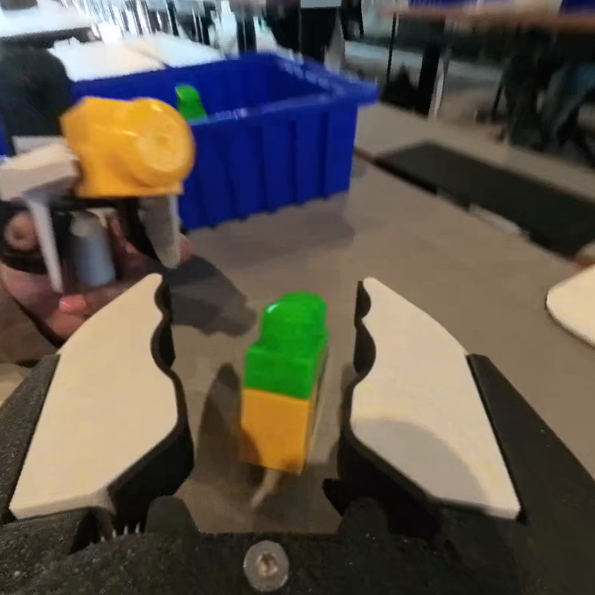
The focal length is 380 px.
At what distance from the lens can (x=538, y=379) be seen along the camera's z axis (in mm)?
238

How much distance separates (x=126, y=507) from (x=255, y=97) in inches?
23.27

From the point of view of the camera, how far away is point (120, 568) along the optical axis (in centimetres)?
4.5

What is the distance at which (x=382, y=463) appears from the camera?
66mm

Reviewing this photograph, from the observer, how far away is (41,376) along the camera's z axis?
78 mm

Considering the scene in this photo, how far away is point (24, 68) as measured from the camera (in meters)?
0.218

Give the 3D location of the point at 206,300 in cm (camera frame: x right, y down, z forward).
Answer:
(-7.4, 0.3, 29.5)

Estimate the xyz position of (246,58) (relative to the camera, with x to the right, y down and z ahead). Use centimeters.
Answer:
(-7.3, -32.6, 52.2)

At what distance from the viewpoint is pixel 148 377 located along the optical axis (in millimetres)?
80

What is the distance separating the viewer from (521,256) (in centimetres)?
33.3

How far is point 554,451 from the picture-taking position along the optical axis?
7.1 cm

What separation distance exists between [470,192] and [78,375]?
43.0 cm

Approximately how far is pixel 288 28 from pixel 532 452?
378.4cm

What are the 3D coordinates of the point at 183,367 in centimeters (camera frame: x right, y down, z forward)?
(-7.7, 4.8, 24.4)

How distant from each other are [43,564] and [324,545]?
39 millimetres

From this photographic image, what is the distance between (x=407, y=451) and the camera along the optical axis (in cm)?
6.8
